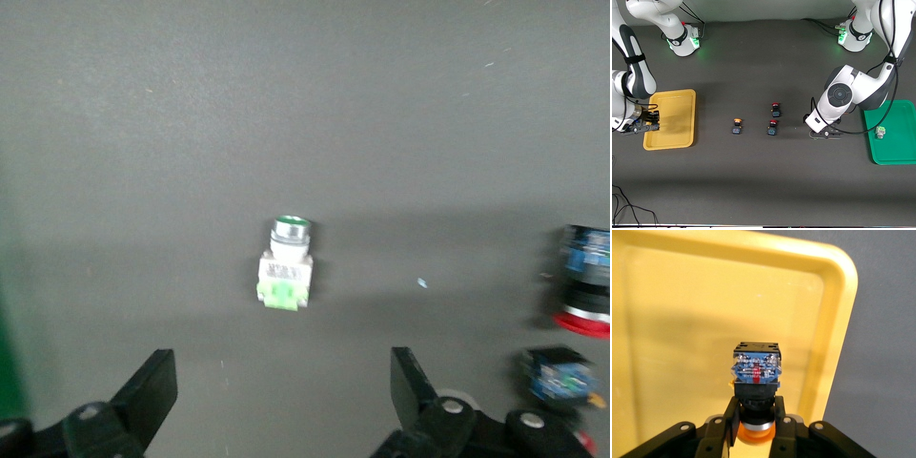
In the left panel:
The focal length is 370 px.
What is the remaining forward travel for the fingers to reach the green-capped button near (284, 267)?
10.2 cm

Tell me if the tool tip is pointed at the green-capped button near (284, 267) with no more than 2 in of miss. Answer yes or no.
yes

